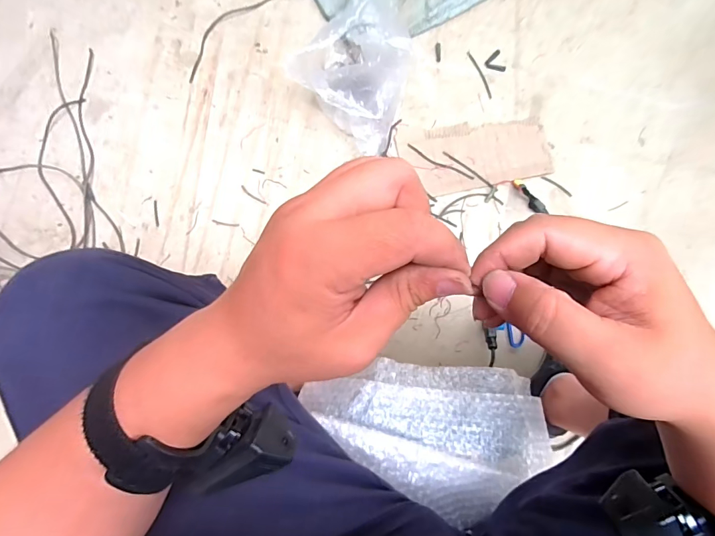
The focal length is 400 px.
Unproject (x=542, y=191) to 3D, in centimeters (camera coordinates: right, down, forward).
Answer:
(36.5, -15.0, 76.2)

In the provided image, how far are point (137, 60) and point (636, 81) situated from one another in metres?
1.04

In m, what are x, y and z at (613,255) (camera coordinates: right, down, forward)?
(0.106, -0.005, 0.158)

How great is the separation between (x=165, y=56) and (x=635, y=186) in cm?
99.0

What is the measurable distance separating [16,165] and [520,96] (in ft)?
3.33

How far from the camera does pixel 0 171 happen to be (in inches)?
33.25

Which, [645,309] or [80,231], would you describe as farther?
[80,231]

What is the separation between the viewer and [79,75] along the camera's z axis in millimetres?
864

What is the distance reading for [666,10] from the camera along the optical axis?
0.82m

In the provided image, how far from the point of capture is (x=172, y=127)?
0.83m

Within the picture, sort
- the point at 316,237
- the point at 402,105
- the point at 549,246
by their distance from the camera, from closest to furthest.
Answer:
the point at 316,237
the point at 549,246
the point at 402,105

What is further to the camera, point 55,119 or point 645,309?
point 55,119

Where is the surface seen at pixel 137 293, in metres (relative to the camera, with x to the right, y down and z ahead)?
(-0.152, 0.018, 0.296)

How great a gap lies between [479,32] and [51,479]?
96.0cm

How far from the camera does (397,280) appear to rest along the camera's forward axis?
0.17m

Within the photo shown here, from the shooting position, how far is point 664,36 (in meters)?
0.81

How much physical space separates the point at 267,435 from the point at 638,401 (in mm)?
186

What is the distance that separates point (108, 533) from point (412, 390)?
356 mm

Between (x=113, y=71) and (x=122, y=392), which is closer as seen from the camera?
(x=122, y=392)

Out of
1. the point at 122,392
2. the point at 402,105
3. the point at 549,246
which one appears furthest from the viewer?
the point at 402,105

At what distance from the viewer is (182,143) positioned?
831mm

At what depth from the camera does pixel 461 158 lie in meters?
0.79

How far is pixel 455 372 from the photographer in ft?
1.77
